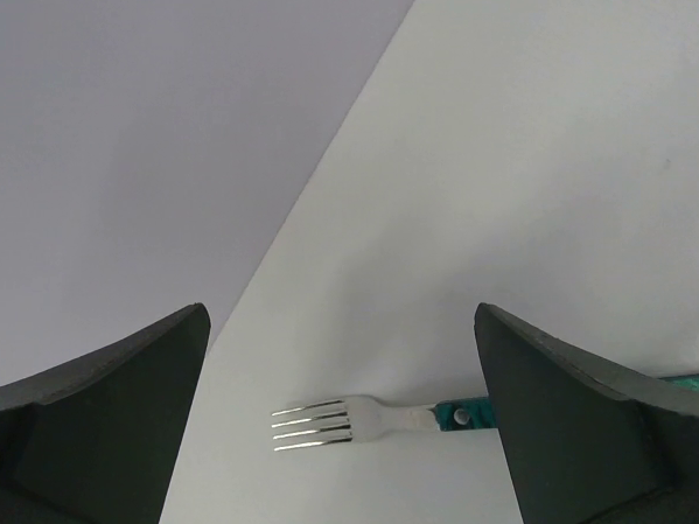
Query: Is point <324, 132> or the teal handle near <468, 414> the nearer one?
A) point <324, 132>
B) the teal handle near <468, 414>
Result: B) the teal handle near <468, 414>
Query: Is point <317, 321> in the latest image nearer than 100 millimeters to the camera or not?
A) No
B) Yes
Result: A) No
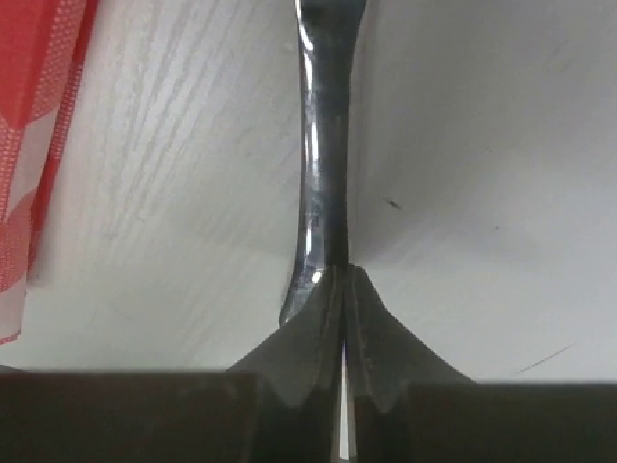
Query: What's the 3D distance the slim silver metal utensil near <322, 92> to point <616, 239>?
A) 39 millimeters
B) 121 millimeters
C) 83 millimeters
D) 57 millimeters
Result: C) 83 millimeters
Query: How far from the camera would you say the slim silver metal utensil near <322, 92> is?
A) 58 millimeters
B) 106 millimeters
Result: B) 106 millimeters
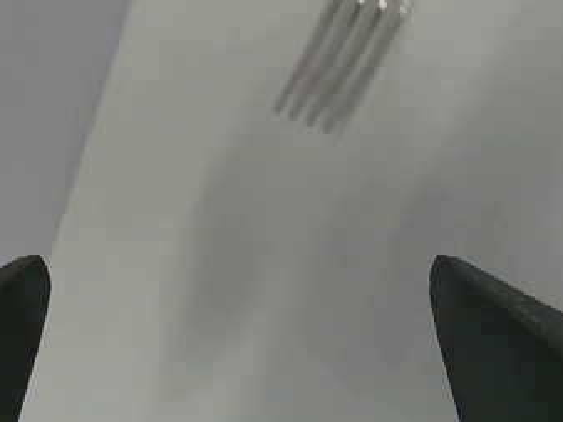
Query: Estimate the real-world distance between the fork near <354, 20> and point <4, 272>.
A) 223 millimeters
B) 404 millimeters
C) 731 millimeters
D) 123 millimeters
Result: D) 123 millimeters
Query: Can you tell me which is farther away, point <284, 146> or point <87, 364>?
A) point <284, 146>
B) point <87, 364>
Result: B) point <87, 364>
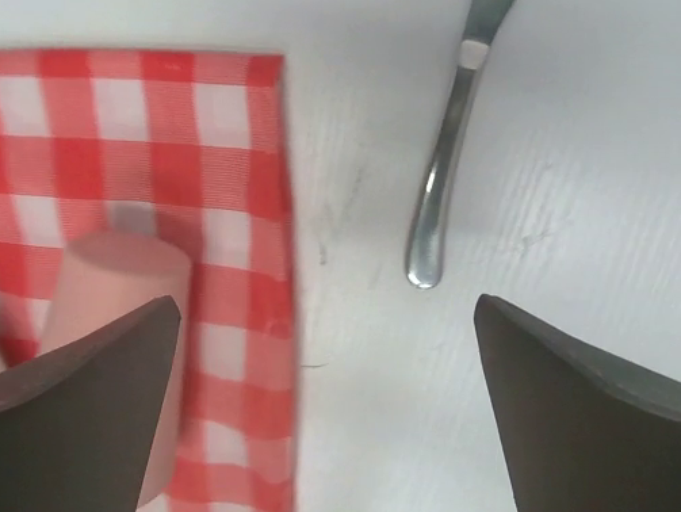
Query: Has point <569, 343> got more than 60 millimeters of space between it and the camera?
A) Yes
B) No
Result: A) Yes
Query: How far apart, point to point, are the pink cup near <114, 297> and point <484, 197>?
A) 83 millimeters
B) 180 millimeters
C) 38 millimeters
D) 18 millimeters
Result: B) 180 millimeters
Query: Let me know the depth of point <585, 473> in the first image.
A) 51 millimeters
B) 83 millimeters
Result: B) 83 millimeters
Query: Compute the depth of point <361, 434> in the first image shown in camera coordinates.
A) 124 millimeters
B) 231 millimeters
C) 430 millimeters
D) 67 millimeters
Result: B) 231 millimeters
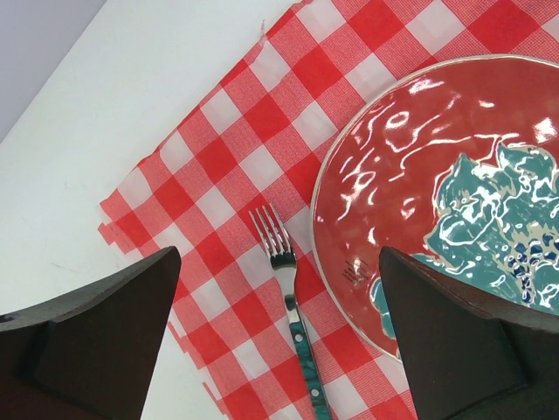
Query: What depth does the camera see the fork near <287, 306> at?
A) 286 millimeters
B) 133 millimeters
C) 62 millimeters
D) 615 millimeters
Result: A) 286 millimeters
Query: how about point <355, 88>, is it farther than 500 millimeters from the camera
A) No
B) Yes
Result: A) No
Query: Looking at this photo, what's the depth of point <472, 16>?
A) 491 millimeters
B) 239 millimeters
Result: B) 239 millimeters
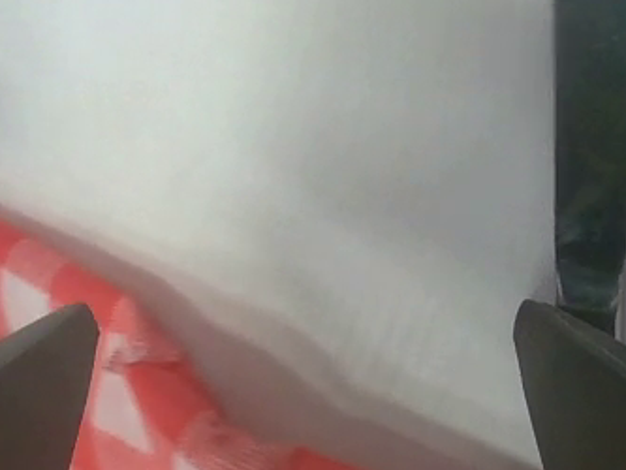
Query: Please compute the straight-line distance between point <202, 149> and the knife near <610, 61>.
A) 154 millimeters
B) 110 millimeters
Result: B) 110 millimeters
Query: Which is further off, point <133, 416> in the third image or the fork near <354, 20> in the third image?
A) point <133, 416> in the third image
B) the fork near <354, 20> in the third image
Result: A) point <133, 416> in the third image
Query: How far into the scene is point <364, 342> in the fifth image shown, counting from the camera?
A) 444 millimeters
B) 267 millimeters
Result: B) 267 millimeters
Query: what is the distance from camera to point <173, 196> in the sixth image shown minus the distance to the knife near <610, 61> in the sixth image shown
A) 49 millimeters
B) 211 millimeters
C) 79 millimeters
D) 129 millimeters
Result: C) 79 millimeters
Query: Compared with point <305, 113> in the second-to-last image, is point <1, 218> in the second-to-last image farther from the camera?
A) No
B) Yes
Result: B) Yes
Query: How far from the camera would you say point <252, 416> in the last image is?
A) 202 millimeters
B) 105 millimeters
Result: A) 202 millimeters
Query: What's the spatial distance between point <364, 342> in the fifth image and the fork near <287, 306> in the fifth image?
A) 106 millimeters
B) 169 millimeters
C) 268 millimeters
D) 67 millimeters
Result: D) 67 millimeters
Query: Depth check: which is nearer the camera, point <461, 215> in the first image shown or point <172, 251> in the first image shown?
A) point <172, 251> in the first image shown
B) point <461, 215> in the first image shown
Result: B) point <461, 215> in the first image shown
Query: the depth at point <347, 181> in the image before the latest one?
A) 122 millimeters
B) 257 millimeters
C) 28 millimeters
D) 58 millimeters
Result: B) 257 millimeters
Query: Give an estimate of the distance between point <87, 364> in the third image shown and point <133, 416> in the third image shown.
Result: 33 millimeters
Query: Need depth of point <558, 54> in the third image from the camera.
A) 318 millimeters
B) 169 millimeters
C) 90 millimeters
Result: B) 169 millimeters
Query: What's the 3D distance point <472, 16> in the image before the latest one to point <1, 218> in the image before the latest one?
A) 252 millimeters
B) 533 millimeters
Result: B) 533 millimeters
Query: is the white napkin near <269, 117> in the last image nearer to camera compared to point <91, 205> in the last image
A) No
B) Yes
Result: B) Yes
